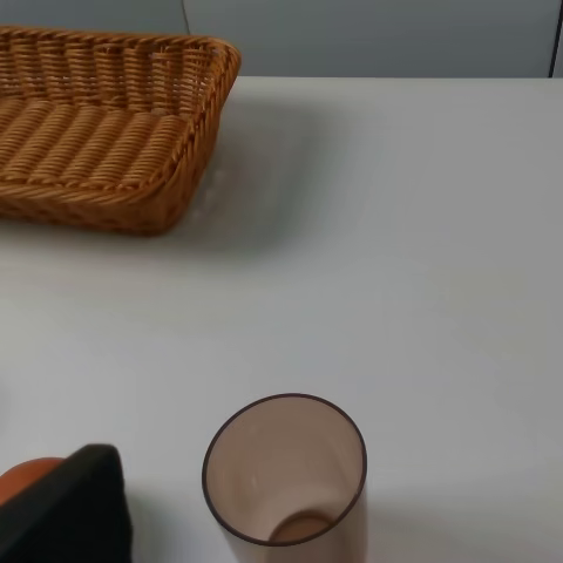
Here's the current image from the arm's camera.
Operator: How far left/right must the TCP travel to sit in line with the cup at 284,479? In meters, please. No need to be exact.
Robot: 0.05 m left
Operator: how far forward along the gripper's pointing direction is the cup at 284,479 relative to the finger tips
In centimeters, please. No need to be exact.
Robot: roughly 19 cm
